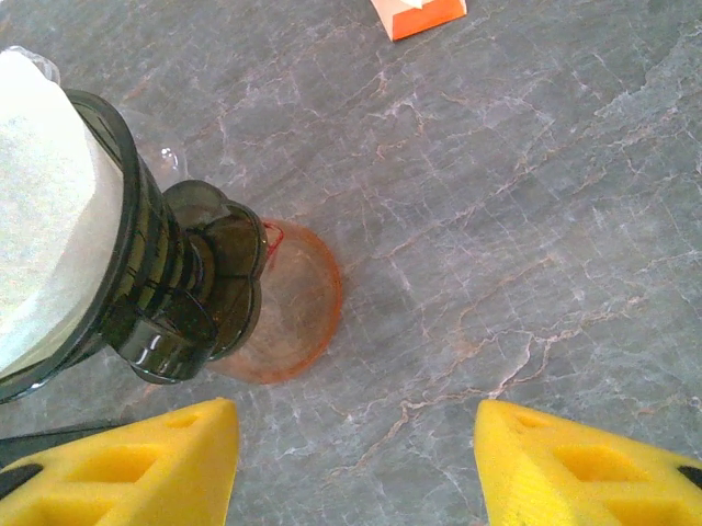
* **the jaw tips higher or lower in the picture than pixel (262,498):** higher
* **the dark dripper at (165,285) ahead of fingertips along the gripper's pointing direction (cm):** 5.7
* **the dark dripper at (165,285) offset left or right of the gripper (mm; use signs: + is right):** -64
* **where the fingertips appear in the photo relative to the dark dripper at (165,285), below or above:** below
